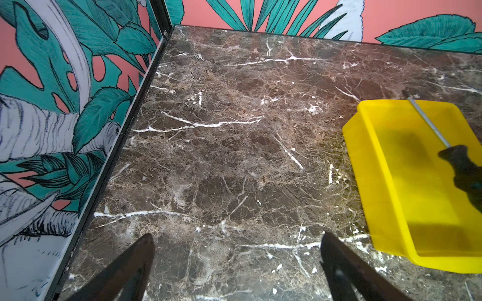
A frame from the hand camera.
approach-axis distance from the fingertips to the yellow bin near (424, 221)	5.7 in
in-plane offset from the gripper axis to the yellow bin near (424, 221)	12.8 in right, 6.0 in down
